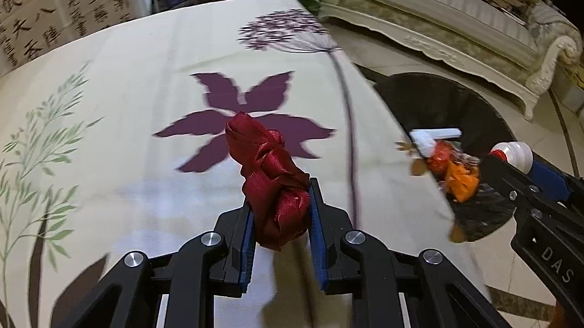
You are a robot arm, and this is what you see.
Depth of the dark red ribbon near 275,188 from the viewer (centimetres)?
9.8 cm
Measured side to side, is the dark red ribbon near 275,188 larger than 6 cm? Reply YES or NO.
NO
